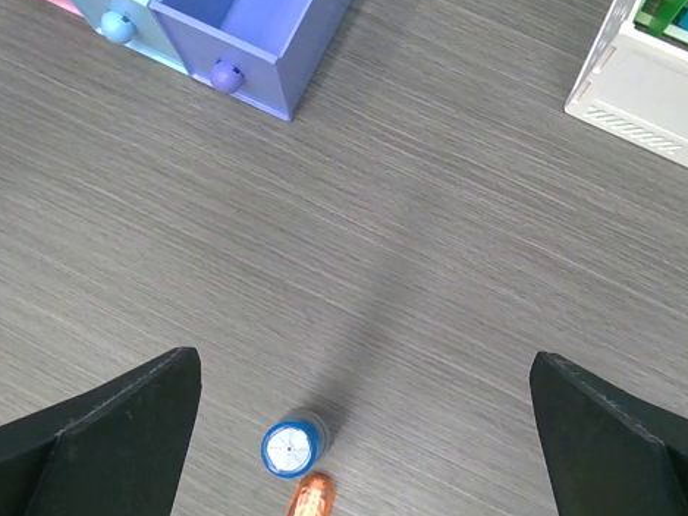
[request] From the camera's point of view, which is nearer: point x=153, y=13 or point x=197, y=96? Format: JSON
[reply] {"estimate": "point x=153, y=13"}
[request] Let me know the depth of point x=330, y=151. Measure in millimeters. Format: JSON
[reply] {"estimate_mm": 373}
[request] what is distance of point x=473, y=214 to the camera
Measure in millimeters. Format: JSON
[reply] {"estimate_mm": 360}
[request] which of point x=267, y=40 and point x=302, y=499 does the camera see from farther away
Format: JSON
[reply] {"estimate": "point x=267, y=40"}
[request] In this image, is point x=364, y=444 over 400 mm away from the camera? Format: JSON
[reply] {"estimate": false}
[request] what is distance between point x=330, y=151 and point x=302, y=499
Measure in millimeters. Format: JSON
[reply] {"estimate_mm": 212}
